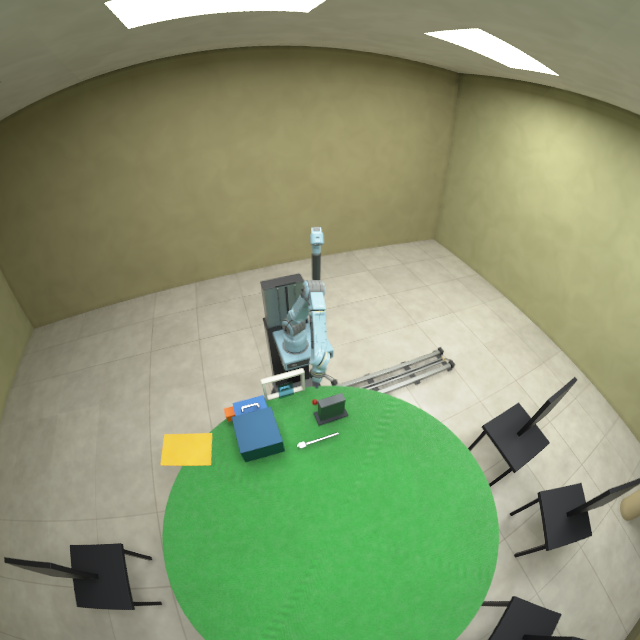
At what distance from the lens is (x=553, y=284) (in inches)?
117.72

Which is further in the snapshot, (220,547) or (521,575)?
(521,575)

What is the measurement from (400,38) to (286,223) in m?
2.745

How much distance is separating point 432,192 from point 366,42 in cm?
275.8

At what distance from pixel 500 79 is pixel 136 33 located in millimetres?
4110

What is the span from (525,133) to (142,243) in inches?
200.10

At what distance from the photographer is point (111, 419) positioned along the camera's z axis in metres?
2.326

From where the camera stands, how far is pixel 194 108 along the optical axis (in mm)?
2567

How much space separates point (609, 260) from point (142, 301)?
19.087 ft

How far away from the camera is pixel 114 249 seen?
126.09 inches

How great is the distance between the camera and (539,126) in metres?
2.416

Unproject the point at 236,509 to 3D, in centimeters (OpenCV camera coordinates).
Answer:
(-40.3, 91.4, 122.0)

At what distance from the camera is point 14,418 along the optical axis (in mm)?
2091

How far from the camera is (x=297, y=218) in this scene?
397.2cm

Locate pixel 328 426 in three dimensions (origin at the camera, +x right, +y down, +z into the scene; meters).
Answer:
(0.047, 0.587, 1.593)

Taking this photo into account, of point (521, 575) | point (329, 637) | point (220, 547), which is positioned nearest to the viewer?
point (329, 637)

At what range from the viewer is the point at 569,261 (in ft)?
8.800

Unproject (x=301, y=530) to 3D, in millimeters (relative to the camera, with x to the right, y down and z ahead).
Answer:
(-85, 973, 1159)

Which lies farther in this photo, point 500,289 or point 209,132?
point 500,289

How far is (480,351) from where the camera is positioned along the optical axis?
3057 millimetres

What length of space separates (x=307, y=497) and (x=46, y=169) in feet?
13.702

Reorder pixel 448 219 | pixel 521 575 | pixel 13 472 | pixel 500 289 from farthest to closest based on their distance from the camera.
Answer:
pixel 448 219, pixel 500 289, pixel 13 472, pixel 521 575
